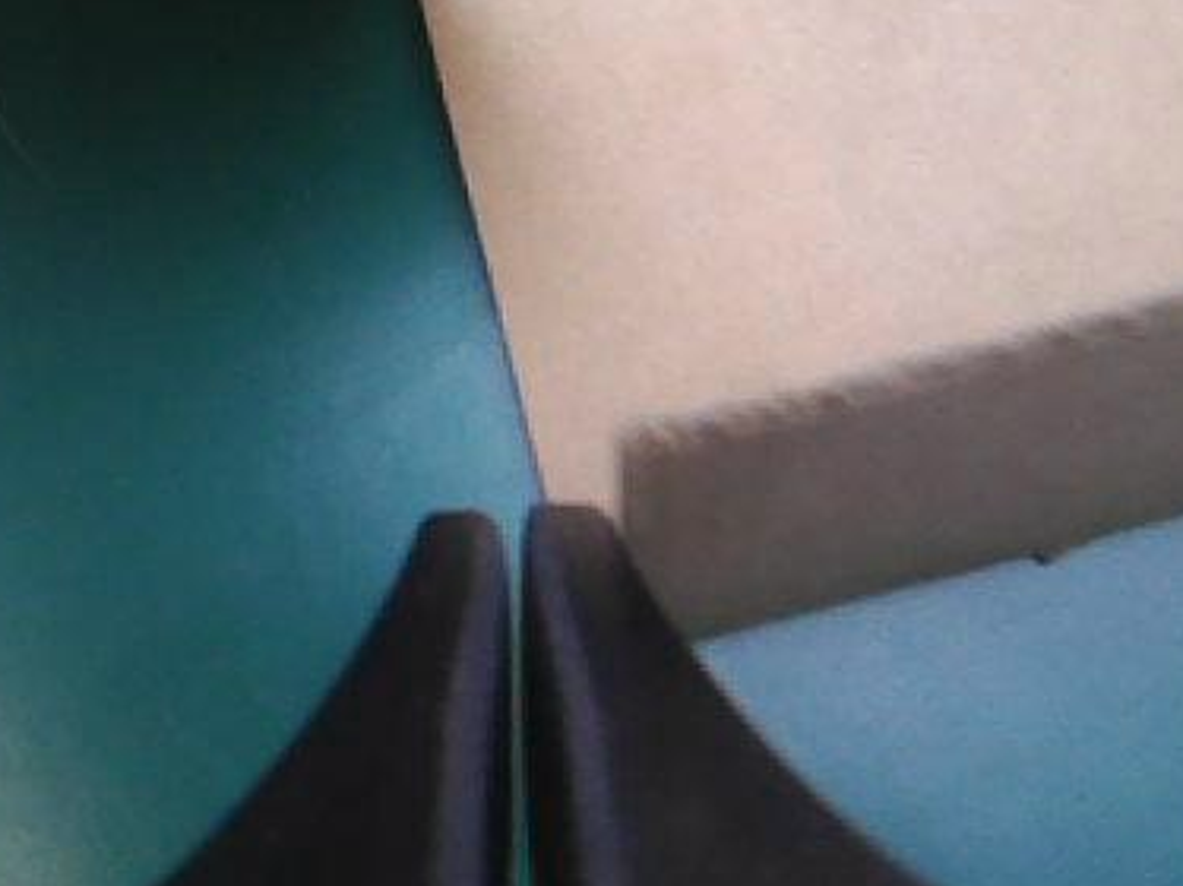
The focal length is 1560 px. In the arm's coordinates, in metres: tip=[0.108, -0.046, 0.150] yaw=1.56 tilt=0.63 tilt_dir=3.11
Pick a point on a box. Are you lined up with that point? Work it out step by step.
Box: pixel (922, 134)
Where the gripper would land if it went straight down: (506, 629)
Gap right in the picture ≈ 0.058 m
Gap up in the picture ≈ 0.064 m
Picture right, in the arm's axes = (cos(yaw), sin(yaw)) = (cos(1.56), sin(1.56)) = (0.011, 1.000)
Picture up, in the arm's axes = (-sin(yaw), cos(yaw)) = (-1.000, 0.011)
Move = gap right × picture right + gap up × picture up = 0.058 × (0.011, 1.000) + 0.064 × (-1.000, 0.011) = (-0.063, 0.059) m
New position = tip + move = (0.108, -0.046) + (-0.063, 0.059) = (0.045, 0.013) m
Distance to move = √((-0.063)² + 0.059²) = 0.086 m
Lined up (within 0.02 m)? 0.086 ≥ 0.02, so no
